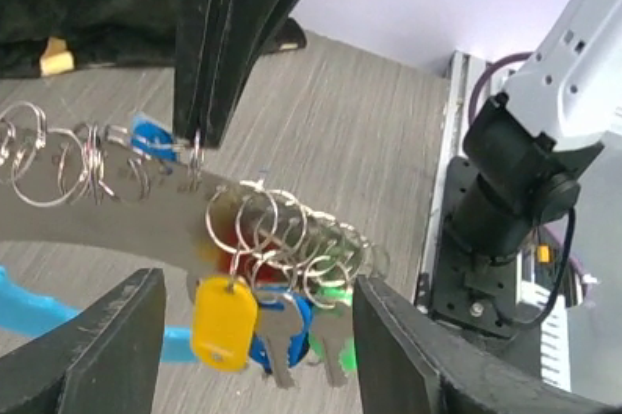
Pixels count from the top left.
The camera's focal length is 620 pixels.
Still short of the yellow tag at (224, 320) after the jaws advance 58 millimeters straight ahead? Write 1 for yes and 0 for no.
0
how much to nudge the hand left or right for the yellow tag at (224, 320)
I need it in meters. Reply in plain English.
Centering the tool tip on the yellow tag at (224, 320) calls for a sideways translation of 0.012 meters left.
